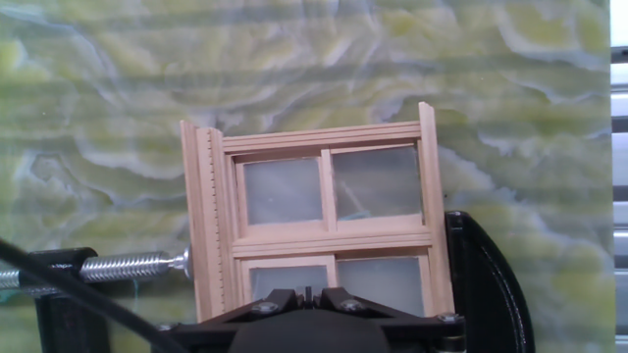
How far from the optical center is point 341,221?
0.857 feet

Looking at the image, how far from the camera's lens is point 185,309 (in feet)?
0.936

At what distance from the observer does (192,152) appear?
262 millimetres

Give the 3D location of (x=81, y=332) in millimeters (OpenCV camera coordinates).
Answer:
(-143, 98, 271)

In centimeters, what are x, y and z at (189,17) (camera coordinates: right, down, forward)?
(-8.2, -10.0, 28.6)

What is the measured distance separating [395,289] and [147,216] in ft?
0.538

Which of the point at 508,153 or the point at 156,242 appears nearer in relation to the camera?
the point at 508,153

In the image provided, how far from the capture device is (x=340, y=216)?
26.3cm

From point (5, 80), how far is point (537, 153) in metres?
0.347

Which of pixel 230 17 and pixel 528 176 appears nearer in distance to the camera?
pixel 528 176

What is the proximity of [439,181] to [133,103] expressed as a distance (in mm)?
199

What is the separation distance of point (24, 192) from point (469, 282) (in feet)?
0.953

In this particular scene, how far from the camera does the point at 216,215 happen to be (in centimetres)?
26.2

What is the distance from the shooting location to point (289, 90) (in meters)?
0.277

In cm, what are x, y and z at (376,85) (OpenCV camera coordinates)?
(3.6, -5.3, 26.9)

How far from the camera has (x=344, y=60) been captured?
0.893 feet

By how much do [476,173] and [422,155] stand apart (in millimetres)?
42

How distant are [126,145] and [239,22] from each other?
109 millimetres

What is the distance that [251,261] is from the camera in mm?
267

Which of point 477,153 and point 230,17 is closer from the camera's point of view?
point 477,153

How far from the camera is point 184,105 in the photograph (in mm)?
286
